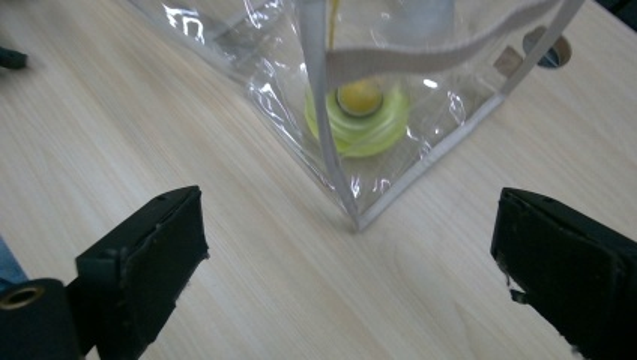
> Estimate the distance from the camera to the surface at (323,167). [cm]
29.5 cm.
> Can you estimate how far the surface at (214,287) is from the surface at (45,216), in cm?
16.4 cm.
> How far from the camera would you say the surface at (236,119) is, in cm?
31.0 cm.
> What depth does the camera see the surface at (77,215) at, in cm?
28.5 cm.
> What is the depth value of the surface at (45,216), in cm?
28.5 cm.
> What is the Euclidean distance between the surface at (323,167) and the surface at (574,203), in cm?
23.1 cm.
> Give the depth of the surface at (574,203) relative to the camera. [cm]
29.5 cm.
